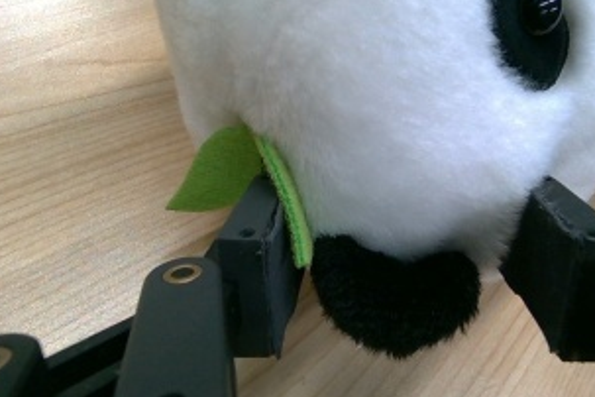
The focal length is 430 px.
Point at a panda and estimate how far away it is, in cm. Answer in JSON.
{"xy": [438, 79], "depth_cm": 7.9}
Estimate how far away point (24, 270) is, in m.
0.105
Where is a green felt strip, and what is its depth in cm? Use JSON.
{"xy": [275, 164], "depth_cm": 8.1}
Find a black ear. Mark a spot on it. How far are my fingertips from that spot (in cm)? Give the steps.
Where the fingertips would meet: pixel (393, 221), depth ≈ 11.4 cm
Black ear: pixel (399, 305), depth ≈ 8.8 cm
Ahead = object depth - fingertip depth = 8.8 - 11.4 = -2.6 cm
Right of the fingertips ≈ -0.1 cm
Down from the fingertips ≈ 1.6 cm
Total distance = √(ahead² + right² + down²) = √((-2.6)² + (-0.1)² + 1.6²) = 3.1 cm
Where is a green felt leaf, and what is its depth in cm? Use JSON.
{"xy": [226, 168], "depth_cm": 9.8}
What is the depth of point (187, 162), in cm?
13.5
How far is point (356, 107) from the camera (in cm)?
8.0
